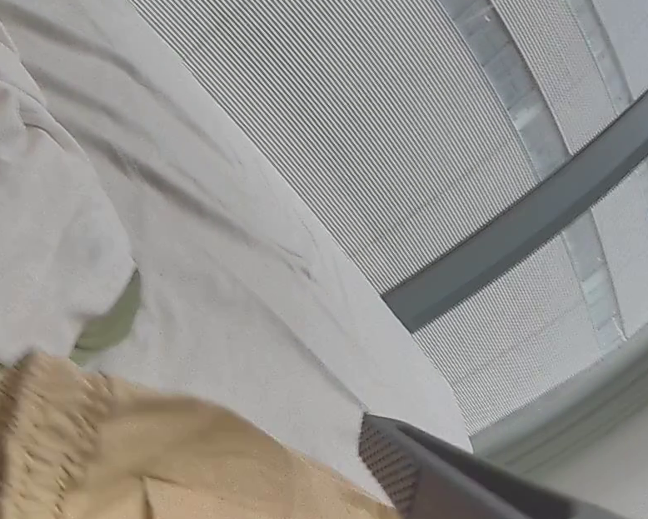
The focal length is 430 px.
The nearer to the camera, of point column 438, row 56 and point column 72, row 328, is point column 72, row 328.
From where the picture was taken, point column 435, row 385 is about 1.3 metres away.
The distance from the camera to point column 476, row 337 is 1.7 metres.
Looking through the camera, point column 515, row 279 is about 1.6 metres away.
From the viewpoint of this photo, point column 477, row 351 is 1.7 metres away.
